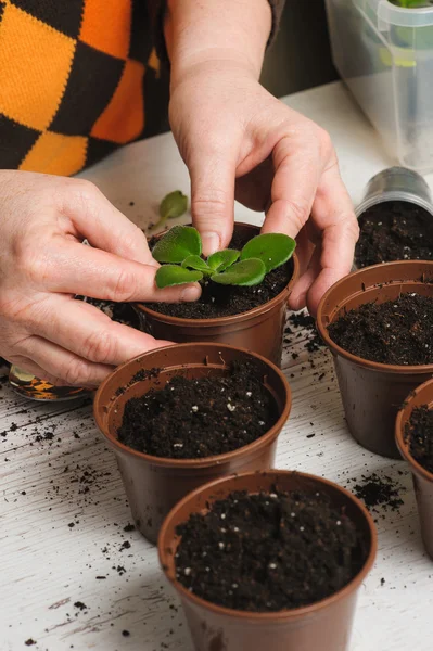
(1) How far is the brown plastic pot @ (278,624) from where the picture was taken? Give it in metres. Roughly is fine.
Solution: 0.51 metres.
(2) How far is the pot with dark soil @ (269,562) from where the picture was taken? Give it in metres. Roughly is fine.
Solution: 0.54 metres.
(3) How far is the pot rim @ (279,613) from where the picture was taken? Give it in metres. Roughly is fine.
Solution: 0.51 metres.
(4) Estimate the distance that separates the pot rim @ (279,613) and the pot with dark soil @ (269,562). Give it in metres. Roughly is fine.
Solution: 0.03 metres.
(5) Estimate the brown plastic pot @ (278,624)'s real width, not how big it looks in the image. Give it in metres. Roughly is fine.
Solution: 0.09 metres.
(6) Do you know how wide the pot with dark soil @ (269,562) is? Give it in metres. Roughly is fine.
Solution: 0.09 metres.
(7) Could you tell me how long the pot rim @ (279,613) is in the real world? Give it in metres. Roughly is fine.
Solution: 0.09 metres.
